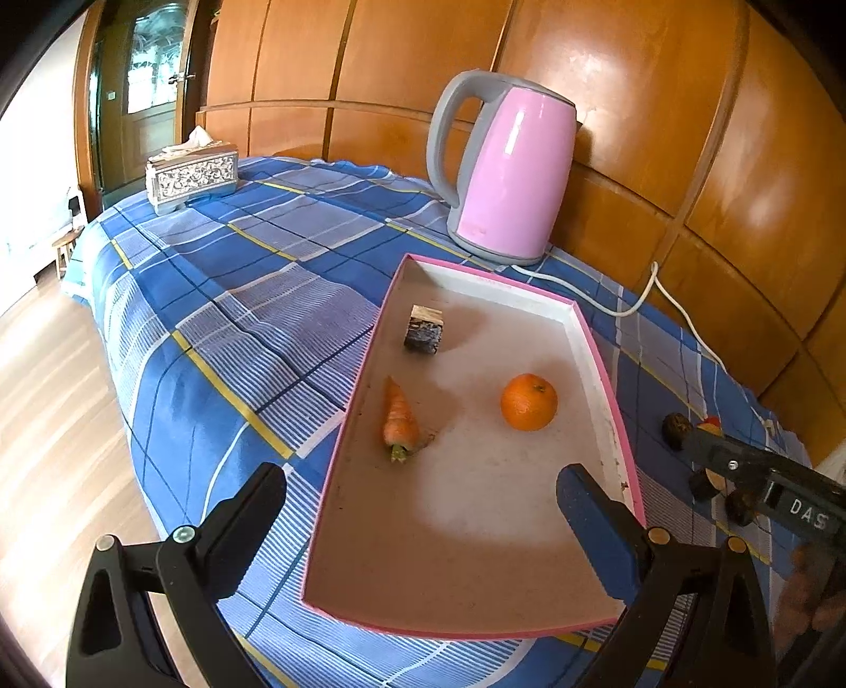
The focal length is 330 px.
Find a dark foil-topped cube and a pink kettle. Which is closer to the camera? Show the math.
Dark foil-topped cube: at (424, 333), depth ≈ 23.1 cm
Pink kettle: at (518, 154), depth ≈ 30.1 cm
Comparison: 23.1 < 30.1
Closer to the camera: dark foil-topped cube
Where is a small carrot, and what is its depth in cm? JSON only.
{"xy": [401, 431], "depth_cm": 17.8}
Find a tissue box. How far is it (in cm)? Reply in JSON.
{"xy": [207, 170], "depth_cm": 38.6}
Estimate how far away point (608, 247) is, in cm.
46.2
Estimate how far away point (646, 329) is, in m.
0.392
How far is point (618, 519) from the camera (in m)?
0.069
